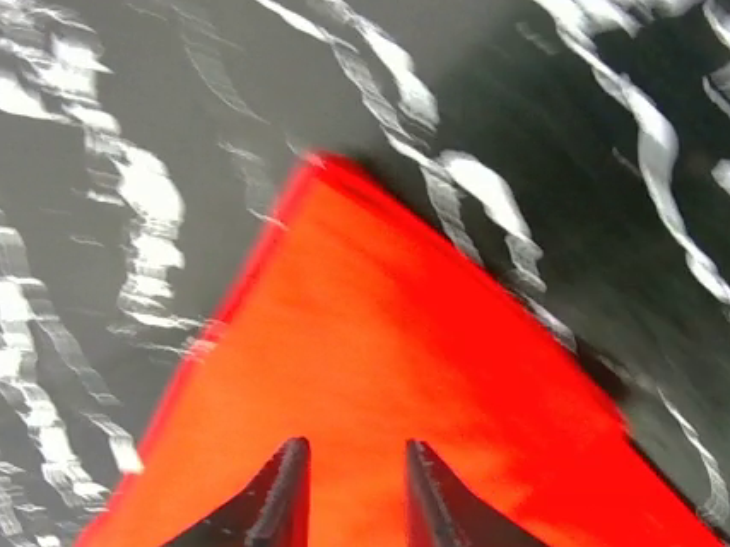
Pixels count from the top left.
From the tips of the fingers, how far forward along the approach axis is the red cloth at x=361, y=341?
6.4 centimetres.
